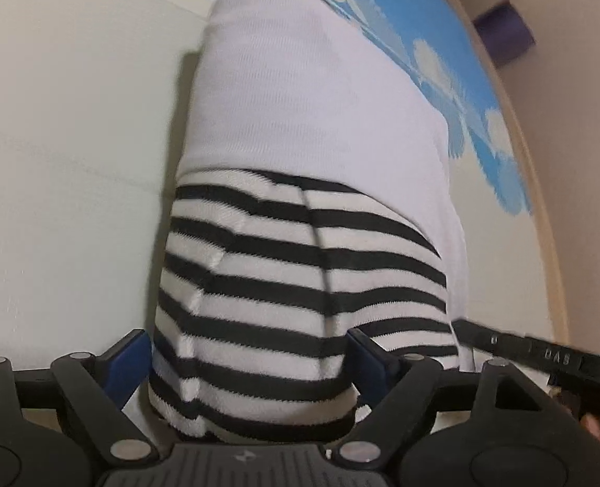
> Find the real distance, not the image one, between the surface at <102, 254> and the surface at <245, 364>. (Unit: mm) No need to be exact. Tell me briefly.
~84 millimeters
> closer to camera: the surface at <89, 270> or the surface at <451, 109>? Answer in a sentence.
Pretty sure it's the surface at <89, 270>.
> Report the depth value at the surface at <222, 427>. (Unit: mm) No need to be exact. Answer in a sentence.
The surface at <222, 427> sits about 128 millimeters away.
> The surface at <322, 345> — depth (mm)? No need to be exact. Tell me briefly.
About 135 millimeters from the camera.
